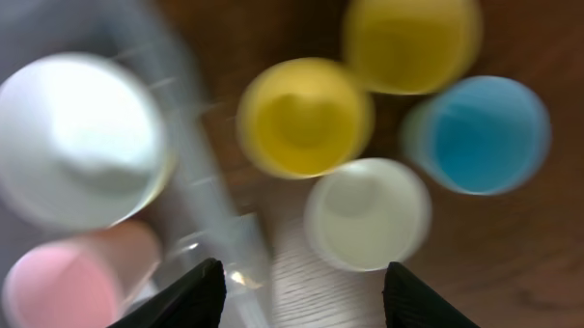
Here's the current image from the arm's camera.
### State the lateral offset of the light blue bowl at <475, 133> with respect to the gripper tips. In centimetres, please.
From here, 13.0 centimetres to the right.

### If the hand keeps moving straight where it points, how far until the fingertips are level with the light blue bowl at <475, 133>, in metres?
0.153 metres.

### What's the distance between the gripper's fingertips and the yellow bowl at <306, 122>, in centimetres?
Something like 18.3 centimetres.

